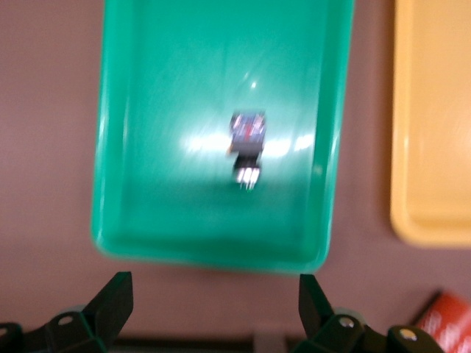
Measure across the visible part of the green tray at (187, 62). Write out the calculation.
True span: about 24.8 cm
Opposite edges: (98, 122), (338, 137)
Span in the image = sqrt((338 - 98)^2 + (137 - 122)^2) = 240 px
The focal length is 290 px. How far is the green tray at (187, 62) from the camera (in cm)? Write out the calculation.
Distance from the camera = focal length * true span / span in the image = 290 * 24.8 / 240 = 30.0 cm
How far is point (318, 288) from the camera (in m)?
0.130
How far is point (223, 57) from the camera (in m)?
0.311
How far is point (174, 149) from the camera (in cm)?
31.7
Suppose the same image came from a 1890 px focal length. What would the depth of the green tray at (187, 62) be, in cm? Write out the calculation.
Distance from the camera = focal length * true span / span in the image = 1890 * 24.8 / 240 = 195.3 cm
